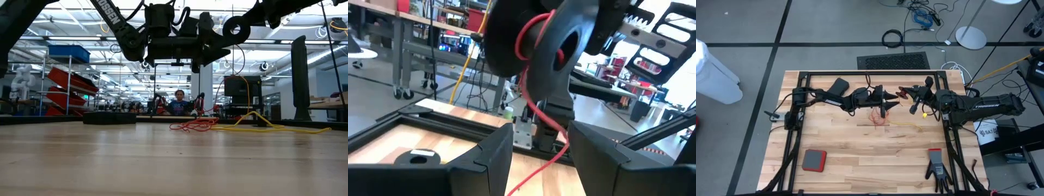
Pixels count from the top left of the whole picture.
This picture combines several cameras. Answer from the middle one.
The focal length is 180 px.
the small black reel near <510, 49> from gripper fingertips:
5cm
